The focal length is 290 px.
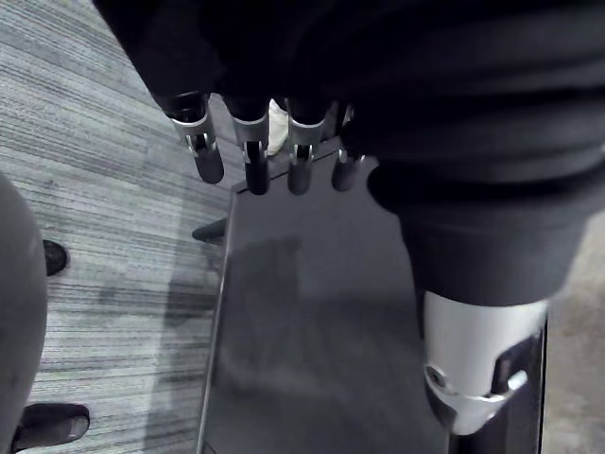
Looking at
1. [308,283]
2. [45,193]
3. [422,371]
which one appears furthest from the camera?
[45,193]

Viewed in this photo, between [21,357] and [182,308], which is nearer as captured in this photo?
[21,357]

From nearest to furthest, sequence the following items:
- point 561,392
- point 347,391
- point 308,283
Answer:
point 561,392 → point 347,391 → point 308,283

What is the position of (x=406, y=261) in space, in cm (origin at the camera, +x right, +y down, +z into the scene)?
(7.1, 1.8, 21.0)

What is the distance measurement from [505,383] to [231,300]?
0.377m

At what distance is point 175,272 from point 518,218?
0.692 meters

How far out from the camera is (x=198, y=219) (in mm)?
692

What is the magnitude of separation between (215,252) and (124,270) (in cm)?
19.5

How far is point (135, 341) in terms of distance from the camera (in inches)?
23.24

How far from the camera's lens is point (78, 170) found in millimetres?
549

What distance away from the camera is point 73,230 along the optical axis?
53.7 centimetres

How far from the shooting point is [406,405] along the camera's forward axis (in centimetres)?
19.2

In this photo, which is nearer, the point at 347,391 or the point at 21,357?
the point at 21,357

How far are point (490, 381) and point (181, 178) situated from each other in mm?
709

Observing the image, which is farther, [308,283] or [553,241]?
[308,283]

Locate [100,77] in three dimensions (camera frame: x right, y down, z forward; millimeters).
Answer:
(-430, -327, 580)

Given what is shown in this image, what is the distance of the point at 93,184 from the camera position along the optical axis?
0.562 meters

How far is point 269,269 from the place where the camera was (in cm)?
35.4

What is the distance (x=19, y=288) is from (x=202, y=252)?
0.557 meters

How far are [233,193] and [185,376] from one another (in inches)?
17.93

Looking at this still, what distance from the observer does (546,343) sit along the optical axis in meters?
0.158

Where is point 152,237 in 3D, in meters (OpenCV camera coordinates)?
(-0.347, 0.003, 0.625)

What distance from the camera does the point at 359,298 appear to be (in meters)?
0.239
